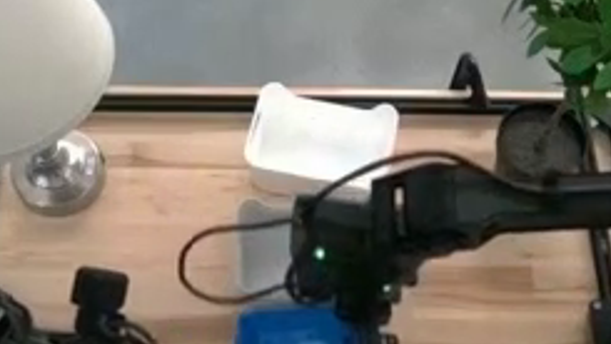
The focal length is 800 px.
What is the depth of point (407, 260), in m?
0.69
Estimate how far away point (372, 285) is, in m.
0.78
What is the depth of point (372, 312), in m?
0.81
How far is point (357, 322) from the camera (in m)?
0.81
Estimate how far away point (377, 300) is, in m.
0.80
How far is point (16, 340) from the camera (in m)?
0.66
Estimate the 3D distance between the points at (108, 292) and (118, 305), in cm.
1.6
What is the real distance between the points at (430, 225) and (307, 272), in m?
0.17
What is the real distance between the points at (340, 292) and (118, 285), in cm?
21.7
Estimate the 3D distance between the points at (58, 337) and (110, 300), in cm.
6.5
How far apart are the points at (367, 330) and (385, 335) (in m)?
0.02
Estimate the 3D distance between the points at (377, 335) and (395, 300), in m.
0.04
